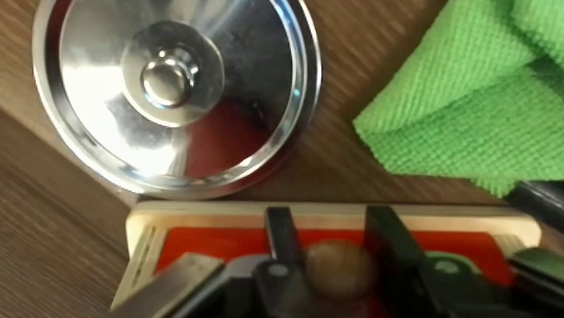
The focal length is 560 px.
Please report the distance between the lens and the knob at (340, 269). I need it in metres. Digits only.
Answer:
0.157
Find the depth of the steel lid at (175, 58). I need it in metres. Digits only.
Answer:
0.190
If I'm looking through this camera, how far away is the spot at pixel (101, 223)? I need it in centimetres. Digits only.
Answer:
22.5
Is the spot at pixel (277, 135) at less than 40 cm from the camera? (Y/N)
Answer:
Y
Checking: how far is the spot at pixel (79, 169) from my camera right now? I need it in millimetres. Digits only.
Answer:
215
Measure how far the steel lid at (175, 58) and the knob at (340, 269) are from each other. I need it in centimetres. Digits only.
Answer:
9.0
